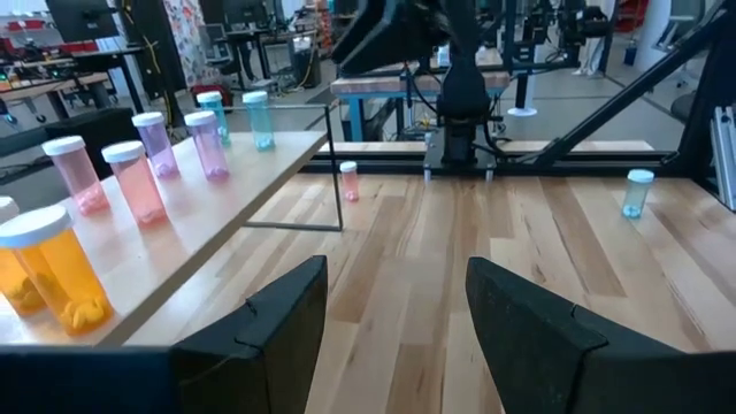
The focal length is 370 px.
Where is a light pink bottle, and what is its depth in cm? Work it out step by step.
Pixel: (349, 167)
Opposite edges: (348, 161), (351, 200)
Span in pixels = √((351 − 348)² + (200 − 161)²) = 39 px
True span ≈ 6.7 cm
Distance = focal length × true span ÷ span in pixels = 370 × 6.7 ÷ 39 = 63.6 cm
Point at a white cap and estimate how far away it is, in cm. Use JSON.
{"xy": [39, 224], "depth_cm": 17.1}
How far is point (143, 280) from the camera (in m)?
0.230
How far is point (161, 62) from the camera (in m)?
4.092
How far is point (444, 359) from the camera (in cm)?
33.5
